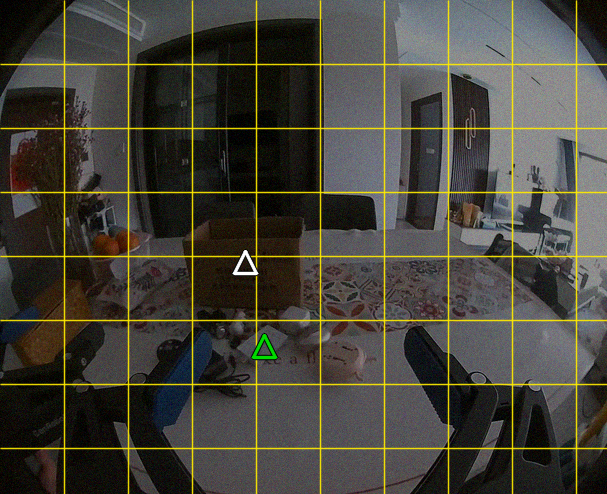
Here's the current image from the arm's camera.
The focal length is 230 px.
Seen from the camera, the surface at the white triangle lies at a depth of 16.1 inches.
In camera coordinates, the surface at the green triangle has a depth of 13.8 inches.
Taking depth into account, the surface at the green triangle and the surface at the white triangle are 5.9 inches apart.
